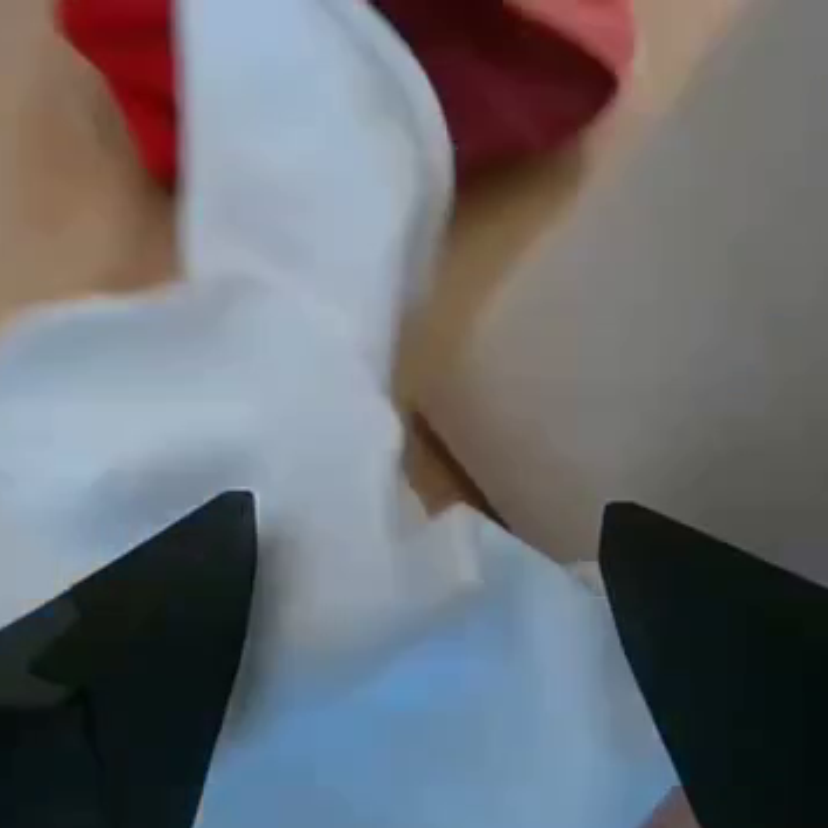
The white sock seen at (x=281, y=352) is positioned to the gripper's left.
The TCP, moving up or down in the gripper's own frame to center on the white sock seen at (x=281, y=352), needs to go 2.1 centimetres up.
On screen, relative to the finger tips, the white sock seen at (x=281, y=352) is higher.
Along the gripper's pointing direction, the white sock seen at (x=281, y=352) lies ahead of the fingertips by 3.0 centimetres.
